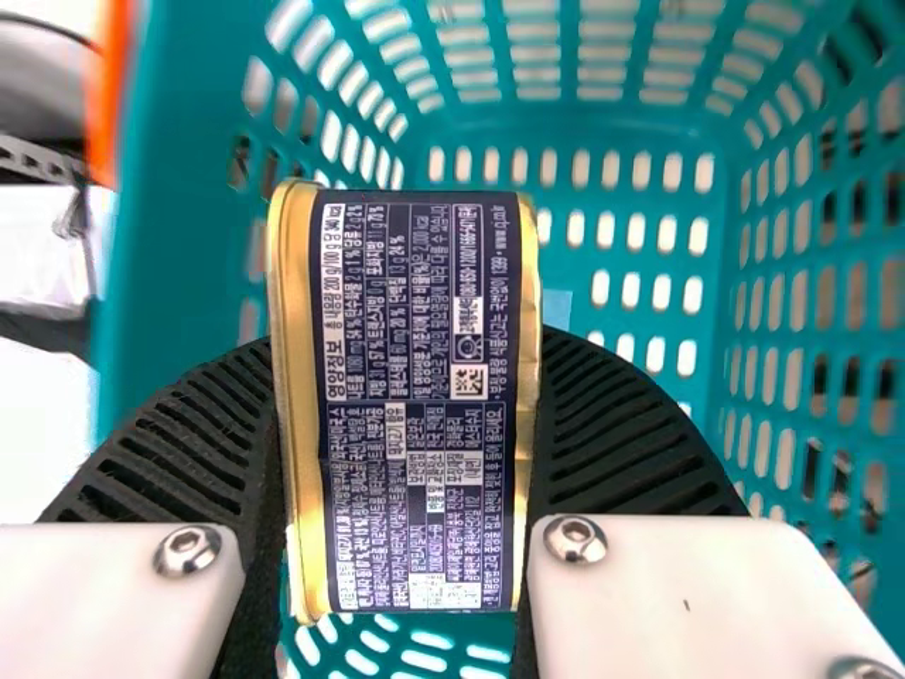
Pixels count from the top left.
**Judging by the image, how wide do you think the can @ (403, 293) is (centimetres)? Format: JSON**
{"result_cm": 4.8}

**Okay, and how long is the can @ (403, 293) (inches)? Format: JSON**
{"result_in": 3.3}

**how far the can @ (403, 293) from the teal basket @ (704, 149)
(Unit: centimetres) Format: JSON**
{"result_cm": 29.0}

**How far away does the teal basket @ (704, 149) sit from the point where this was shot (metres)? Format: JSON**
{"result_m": 0.322}

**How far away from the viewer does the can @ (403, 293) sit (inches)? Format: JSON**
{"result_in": 3.9}

